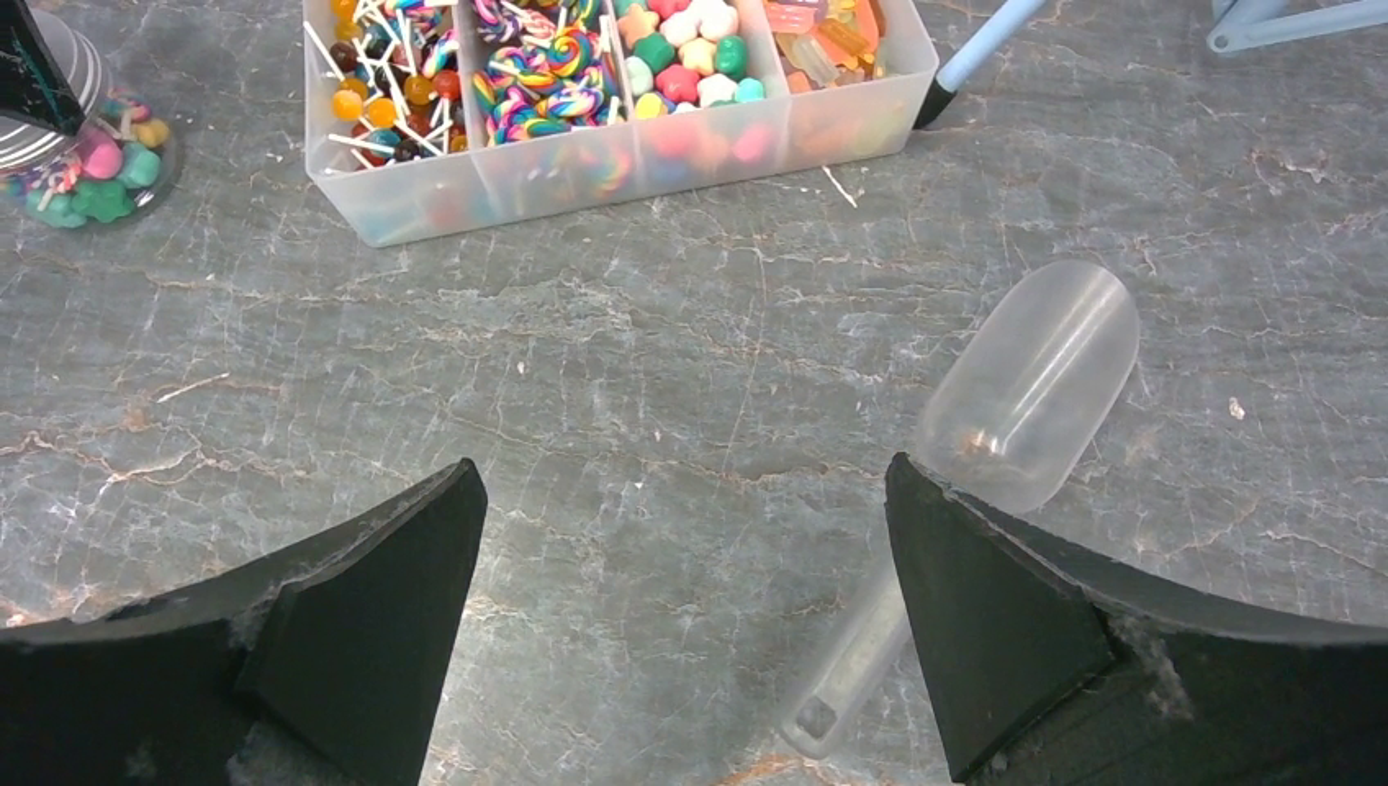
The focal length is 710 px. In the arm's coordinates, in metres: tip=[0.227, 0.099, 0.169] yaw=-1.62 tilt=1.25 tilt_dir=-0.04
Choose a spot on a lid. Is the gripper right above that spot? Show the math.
Lid: at (41, 140)
Going straight down, the gripper lands at: (692, 570)
Error right in the picture ≈ -0.287 m
Error up in the picture ≈ 0.177 m
Picture right, in the arm's axes = (cos(yaw), sin(yaw)) = (cos(-1.62), sin(-1.62)) = (-0.049, -0.999)
Picture up, in the arm's axes = (-sin(yaw), cos(yaw)) = (0.999, -0.049)
Move = error right * picture right + error up * picture up = -0.287 * (-0.049, -0.999) + 0.177 * (0.999, -0.049) = (0.191, 0.278) m
Goal = tip + move = (0.227, 0.099) + (0.191, 0.278) = (0.418, 0.377) m
Length of the move = sqrt(0.191^2 + 0.278^2) = 0.337 m
Lined up (within 0.02 m)? 0.337 >= 0.02, so no
